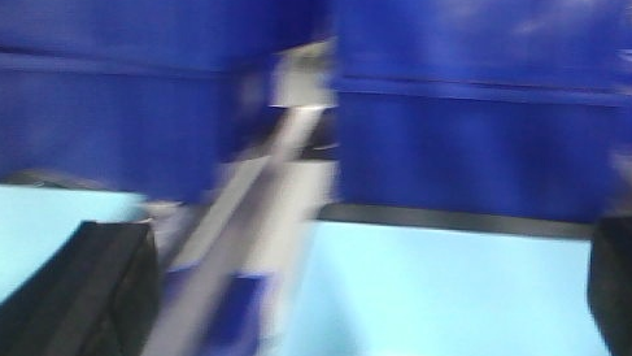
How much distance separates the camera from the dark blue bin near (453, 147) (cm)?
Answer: Roughly 71.5 centimetres
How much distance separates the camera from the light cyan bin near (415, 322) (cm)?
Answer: Roughly 47.2 centimetres
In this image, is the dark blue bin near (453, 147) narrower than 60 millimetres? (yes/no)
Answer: No
